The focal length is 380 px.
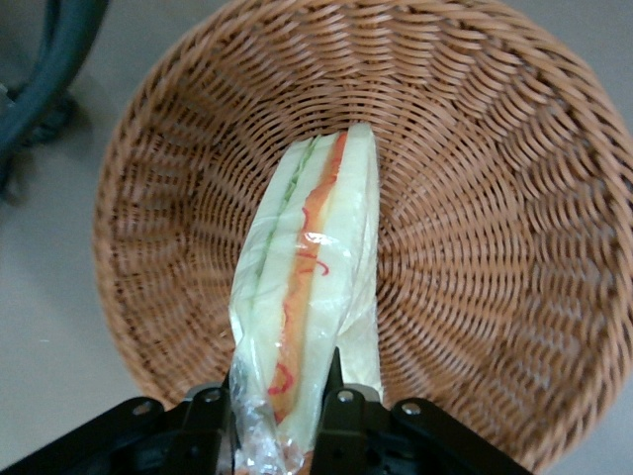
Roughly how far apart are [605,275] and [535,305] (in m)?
0.04

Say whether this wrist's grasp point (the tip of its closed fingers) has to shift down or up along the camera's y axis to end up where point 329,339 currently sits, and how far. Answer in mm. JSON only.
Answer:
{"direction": "up", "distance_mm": 18}

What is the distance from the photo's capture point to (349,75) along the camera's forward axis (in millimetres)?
223

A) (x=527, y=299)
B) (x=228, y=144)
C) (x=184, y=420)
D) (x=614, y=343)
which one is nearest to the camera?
(x=184, y=420)

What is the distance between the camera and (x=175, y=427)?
4.29 inches

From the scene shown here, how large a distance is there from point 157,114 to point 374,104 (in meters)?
0.12

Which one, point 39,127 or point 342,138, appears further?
point 39,127

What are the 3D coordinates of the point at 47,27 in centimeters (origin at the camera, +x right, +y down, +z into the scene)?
(-18.6, -14.7, 26.2)

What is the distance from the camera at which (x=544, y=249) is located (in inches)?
8.27

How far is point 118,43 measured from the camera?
260 millimetres

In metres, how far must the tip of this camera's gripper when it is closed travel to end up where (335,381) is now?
0.04

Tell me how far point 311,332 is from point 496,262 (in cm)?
13.7

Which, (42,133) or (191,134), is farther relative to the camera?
(42,133)

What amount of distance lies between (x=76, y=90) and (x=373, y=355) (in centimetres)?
27.3

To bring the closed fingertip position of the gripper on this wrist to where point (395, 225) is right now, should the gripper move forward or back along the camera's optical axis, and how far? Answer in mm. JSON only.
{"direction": "forward", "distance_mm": 70}

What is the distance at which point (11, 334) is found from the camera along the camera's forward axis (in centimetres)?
32.4

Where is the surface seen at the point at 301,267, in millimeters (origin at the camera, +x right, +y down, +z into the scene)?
(-7, 9, 143)

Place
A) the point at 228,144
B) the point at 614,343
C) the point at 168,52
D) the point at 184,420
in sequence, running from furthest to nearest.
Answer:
the point at 228,144, the point at 168,52, the point at 614,343, the point at 184,420

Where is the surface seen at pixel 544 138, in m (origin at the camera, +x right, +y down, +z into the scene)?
(0.110, -0.051, 0.185)

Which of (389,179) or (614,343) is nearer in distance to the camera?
(614,343)

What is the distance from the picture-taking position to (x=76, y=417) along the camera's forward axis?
32.6 cm

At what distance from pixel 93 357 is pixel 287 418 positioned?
0.841 ft

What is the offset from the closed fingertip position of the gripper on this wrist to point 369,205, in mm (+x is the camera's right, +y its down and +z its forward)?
(34, -69, 3)

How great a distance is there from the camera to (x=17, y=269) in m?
0.31

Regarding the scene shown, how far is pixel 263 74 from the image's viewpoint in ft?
0.72

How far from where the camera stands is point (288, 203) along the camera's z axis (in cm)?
16.4

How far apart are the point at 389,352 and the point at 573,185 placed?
0.460 ft
